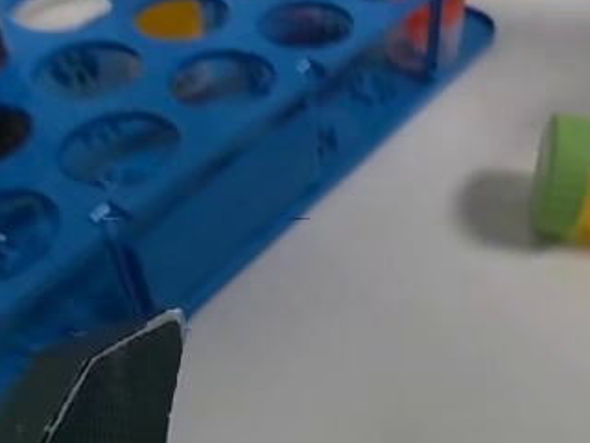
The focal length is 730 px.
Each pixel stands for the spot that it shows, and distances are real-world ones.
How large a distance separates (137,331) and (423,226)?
5.55 inches

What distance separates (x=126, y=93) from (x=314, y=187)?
6.2 centimetres

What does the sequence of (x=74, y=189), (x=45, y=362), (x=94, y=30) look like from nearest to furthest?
(x=45, y=362), (x=74, y=189), (x=94, y=30)

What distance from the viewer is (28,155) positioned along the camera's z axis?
179 millimetres

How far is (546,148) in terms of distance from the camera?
0.20m

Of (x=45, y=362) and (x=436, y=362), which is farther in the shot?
(x=436, y=362)

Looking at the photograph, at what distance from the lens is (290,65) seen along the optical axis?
0.20 meters

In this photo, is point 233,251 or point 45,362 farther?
point 233,251

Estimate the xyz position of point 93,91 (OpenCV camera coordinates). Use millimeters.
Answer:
(-56, -36, 213)

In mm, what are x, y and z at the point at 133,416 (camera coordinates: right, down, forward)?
(-18, 22, 83)

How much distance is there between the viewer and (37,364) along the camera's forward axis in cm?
7.6

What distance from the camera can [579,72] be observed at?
269 mm

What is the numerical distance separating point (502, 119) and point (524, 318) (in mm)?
89

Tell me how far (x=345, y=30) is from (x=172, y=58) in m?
0.05

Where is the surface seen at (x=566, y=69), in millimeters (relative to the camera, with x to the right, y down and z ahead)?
(103, -58, 271)

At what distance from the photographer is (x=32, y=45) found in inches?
8.46

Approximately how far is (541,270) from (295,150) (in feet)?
0.25

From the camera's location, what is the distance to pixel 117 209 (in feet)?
0.54

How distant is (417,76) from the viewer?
268mm

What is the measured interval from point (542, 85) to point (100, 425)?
0.23 metres

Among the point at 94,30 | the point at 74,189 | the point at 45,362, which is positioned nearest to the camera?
the point at 45,362

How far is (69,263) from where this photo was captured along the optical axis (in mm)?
155

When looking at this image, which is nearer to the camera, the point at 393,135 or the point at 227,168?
the point at 227,168
